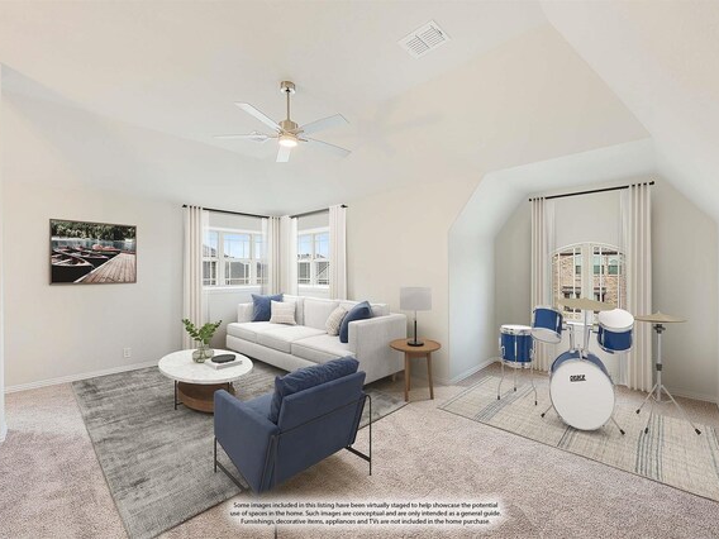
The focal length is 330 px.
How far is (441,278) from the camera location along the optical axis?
170 inches

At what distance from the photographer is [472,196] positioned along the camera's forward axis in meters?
4.04

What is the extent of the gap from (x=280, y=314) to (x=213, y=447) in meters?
2.88

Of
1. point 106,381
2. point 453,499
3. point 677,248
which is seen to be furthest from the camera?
point 106,381

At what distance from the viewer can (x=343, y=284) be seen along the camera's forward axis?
18.3 ft

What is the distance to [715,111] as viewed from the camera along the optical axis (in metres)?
1.58

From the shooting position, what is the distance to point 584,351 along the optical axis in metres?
3.03

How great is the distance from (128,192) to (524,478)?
236 inches

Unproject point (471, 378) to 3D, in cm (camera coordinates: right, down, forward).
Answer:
(157, 153, 451)

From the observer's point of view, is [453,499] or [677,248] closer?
[453,499]

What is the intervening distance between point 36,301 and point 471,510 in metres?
5.54

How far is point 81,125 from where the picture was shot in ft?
12.6

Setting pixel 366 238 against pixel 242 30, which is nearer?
pixel 242 30

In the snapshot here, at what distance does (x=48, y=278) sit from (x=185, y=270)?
1649mm

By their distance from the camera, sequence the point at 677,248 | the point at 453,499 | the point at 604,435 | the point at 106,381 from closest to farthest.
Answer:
the point at 453,499 → the point at 604,435 → the point at 677,248 → the point at 106,381

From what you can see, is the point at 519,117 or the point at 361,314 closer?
the point at 519,117

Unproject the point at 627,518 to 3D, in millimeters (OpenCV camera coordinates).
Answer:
(1662, 1540, 1980)

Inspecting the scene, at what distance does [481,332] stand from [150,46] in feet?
16.5

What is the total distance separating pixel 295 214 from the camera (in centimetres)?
662

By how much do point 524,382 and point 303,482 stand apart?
3.24 m

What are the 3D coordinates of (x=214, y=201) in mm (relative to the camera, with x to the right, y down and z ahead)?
(-2549, -1199, 5793)

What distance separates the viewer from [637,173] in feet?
12.4

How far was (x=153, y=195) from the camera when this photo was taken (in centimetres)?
517
